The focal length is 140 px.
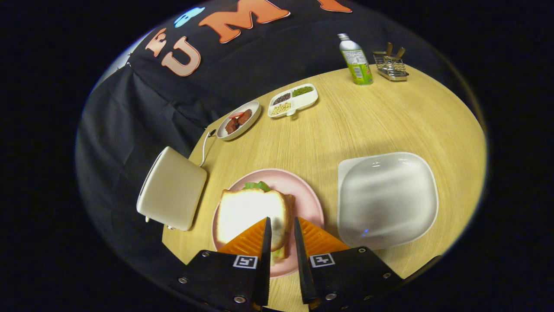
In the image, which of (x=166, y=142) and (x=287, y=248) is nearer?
(x=287, y=248)

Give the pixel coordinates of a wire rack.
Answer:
(390,67)

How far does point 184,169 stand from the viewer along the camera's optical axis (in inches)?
12.36

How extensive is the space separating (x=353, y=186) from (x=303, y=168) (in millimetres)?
97

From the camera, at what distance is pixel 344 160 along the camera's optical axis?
189 mm

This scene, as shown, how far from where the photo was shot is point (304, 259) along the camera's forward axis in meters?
0.070

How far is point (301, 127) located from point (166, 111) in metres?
1.059

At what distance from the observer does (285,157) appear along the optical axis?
0.904 feet

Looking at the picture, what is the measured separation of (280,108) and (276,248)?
381 millimetres

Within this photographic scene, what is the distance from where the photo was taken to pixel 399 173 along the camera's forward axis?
0.134 metres

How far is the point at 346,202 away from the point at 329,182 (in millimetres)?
49

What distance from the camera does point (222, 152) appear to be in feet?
1.432

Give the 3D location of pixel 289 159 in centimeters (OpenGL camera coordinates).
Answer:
(1.7, 0.5, -26.8)

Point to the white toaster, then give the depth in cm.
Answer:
(173,193), 26.5 cm

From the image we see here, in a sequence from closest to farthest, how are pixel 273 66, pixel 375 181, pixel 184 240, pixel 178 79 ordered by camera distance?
pixel 375 181
pixel 184 240
pixel 273 66
pixel 178 79

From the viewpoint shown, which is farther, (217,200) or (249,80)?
(249,80)

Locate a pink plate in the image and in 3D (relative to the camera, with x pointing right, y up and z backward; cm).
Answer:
[303, 190], at (3.1, -4.6, -19.1)

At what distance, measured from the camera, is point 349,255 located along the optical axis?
6.1 centimetres

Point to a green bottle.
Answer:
(355, 60)

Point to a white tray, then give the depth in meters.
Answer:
(388, 199), 0.128 meters

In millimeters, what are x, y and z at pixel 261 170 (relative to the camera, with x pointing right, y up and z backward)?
(-33, -18, -239)

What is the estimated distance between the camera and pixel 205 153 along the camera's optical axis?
20.36 inches
